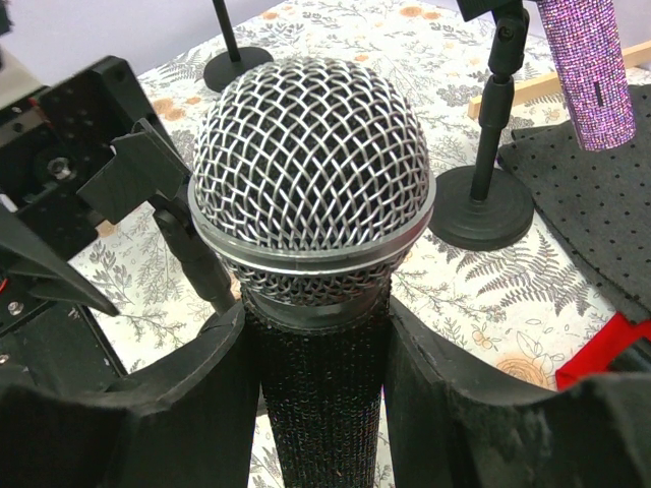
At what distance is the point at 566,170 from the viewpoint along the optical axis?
0.45 m

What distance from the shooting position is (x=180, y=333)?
413mm

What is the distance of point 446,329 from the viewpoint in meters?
0.38

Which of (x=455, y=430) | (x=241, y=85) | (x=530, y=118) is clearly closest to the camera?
(x=455, y=430)

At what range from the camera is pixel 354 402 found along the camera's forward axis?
0.402 feet

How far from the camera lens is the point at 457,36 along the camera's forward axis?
684 millimetres

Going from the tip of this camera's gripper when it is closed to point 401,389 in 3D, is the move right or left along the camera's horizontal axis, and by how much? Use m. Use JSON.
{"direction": "right", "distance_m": 0.020}

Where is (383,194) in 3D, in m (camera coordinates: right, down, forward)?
(0.011, -0.009, 0.082)

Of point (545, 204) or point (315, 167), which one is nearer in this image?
point (315, 167)

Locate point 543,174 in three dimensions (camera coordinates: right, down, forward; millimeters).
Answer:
(227, -73, 458)

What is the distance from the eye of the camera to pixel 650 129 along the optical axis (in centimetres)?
44.0

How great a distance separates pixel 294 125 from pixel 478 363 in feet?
0.19

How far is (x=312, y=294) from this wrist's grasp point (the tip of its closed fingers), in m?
0.06

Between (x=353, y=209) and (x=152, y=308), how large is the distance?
403 millimetres

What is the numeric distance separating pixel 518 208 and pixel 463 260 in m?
0.08

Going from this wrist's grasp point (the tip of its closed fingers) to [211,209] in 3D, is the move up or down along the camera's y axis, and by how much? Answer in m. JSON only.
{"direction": "up", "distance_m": 0.027}

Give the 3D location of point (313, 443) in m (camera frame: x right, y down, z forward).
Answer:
(-0.004, 0.061, 0.133)

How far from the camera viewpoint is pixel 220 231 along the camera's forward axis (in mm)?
86

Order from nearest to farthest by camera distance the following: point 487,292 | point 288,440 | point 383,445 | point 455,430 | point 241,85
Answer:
1. point 455,430
2. point 241,85
3. point 288,440
4. point 383,445
5. point 487,292

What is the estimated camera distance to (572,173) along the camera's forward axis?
45.1 centimetres

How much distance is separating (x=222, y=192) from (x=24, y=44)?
767mm

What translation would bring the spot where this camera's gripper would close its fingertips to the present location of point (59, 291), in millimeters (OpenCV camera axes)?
(-166, 10, 125)

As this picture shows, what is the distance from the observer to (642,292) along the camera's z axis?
13.69 inches

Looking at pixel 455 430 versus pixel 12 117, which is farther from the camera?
pixel 12 117

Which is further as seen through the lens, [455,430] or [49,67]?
[49,67]

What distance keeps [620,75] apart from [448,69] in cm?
36.9

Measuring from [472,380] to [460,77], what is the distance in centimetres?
61.7
